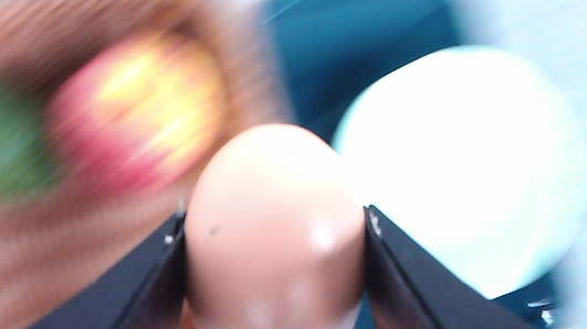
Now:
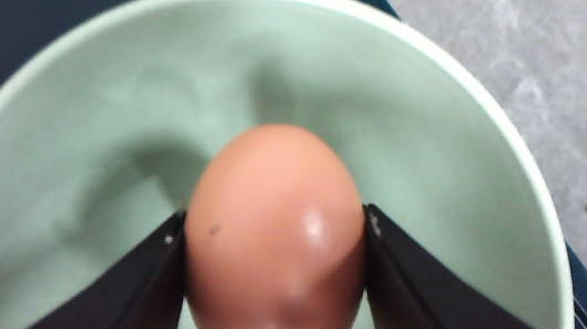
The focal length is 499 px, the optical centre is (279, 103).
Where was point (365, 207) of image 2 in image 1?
on the gripper
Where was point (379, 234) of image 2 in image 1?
on the gripper
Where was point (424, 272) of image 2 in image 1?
on the gripper
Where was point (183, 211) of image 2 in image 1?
on the gripper
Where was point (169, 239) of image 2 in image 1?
on the gripper
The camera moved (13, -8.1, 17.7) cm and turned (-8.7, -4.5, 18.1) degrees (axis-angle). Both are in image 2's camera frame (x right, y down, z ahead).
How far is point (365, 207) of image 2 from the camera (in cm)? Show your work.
Same point in image 1: it moves with the camera, so can't triangulate
Estimated depth ≈ 12.6 cm
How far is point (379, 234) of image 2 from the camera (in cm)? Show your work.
Same point in image 1: it moves with the camera, so can't triangulate
Estimated depth ≈ 10.9 cm
